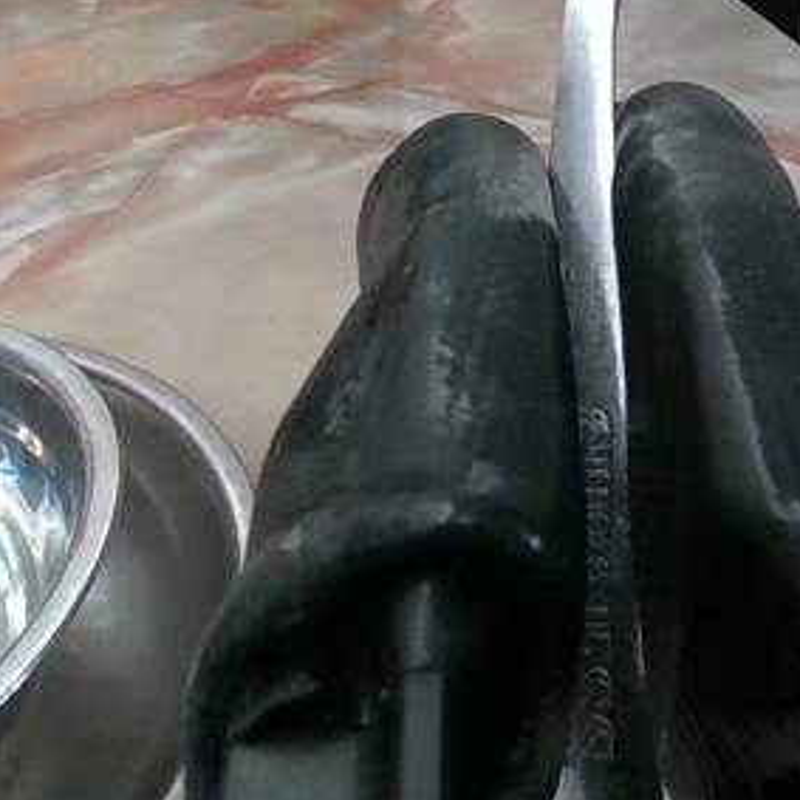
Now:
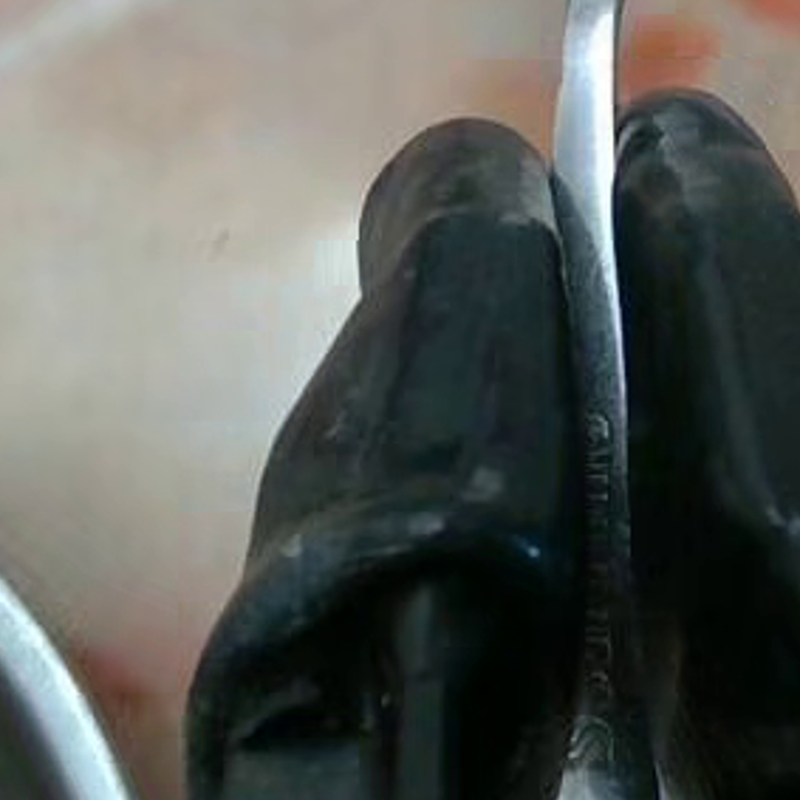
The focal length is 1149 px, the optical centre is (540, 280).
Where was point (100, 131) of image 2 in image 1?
[200, 270]
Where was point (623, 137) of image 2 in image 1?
on the gripper
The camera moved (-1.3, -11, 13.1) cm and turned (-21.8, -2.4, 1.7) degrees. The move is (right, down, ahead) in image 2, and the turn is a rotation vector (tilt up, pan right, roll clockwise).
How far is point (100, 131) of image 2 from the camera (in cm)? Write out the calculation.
In image 1: (200, 270)
Lens distortion: small
Corrected for the turn = (200, 270) rotated by (21.8, 2.4, -1.7) degrees = (221, -178)
Disparity in y = -178 - 131 = -309 px
Pixels from centre = -178 - 280 = -458 px
Depth = (focal length * move down - pixels from centre * move ahead) / disparity = (1149 * (-11) - (-458) * 13.1) / (-309) = (-12639 - (-5999.8)) / (-309) = -6639.2 / (-309) = 21.5 cm
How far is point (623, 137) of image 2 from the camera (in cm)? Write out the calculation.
In image 1: it moves with the camera, so can't triangulate
Depth: about 10.0 cm
